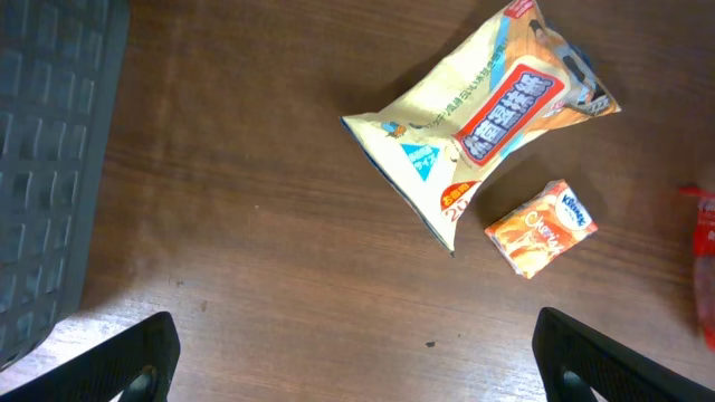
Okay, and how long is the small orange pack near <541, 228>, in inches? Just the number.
3.0
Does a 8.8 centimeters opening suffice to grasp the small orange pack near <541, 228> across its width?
Yes
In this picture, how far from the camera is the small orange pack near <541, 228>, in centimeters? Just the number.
29.8
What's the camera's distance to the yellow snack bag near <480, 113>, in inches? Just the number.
11.4
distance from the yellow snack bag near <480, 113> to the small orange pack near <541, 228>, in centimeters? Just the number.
10.7
